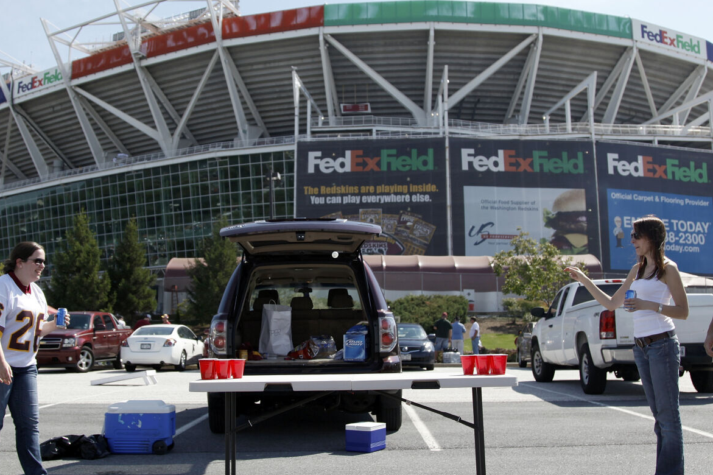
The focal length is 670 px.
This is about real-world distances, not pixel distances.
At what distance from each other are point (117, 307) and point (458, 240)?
930 inches

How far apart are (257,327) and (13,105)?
194ft

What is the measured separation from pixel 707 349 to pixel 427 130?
155 ft

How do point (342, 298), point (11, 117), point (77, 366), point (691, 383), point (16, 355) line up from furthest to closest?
point (11, 117) > point (77, 366) > point (691, 383) > point (342, 298) > point (16, 355)

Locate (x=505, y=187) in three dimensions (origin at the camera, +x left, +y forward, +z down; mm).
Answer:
(-10802, 48710, -3646)

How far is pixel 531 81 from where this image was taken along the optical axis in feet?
170

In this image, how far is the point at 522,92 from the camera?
54524 mm

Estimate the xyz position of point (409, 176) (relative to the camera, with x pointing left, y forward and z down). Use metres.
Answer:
(-3.82, 48.42, -4.38)

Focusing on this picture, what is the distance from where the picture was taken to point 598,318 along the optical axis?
10.3m

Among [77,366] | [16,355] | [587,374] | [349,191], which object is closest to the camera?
[16,355]

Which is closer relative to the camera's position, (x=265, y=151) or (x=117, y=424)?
(x=117, y=424)

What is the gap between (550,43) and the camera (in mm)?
51106

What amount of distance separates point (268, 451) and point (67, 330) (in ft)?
48.1

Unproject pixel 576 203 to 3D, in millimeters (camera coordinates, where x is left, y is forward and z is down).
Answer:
(-16117, 49003, -2461)

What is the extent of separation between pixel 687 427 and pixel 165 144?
52.4 metres

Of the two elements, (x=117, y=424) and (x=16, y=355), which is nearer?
(x=16, y=355)

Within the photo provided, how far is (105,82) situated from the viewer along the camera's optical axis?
179 feet

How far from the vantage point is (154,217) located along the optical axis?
55.3m

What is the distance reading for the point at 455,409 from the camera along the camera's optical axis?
372 inches

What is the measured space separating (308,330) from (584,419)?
11.9ft

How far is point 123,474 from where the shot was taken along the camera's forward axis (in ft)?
17.3

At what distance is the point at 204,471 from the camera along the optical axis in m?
5.40

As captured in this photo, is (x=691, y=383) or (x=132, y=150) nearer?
(x=691, y=383)
